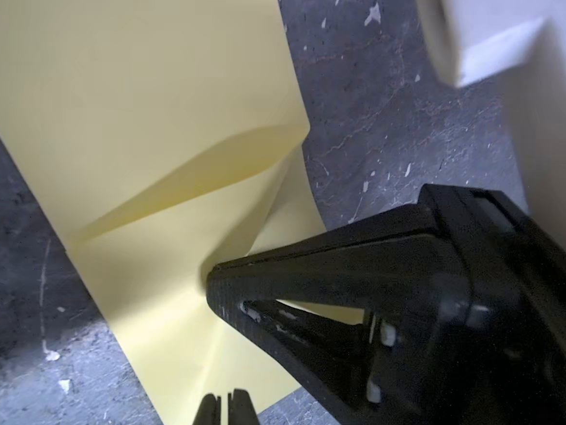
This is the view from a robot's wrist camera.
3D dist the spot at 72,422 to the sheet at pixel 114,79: 10.9 cm
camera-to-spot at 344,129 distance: 15.9 cm
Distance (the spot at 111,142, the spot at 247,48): 5.7 cm
